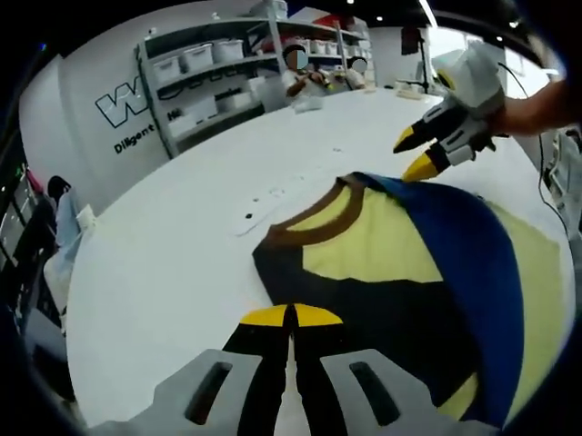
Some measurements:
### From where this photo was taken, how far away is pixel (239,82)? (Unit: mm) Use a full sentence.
The camera sees pixel (239,82) at a depth of 2085 mm.

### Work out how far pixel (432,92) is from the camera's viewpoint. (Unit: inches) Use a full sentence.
The camera is separated from pixel (432,92) by 72.8 in.

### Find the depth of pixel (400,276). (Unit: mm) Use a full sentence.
The estimated depth of pixel (400,276) from the camera is 151 mm.

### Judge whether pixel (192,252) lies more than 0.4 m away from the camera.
No

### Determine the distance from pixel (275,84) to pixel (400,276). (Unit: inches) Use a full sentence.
Pixel (400,276) lies at a distance from pixel (275,84) of about 86.0 in.

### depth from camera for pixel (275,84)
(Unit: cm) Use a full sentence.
Pixel (275,84) is at a depth of 171.4 cm.

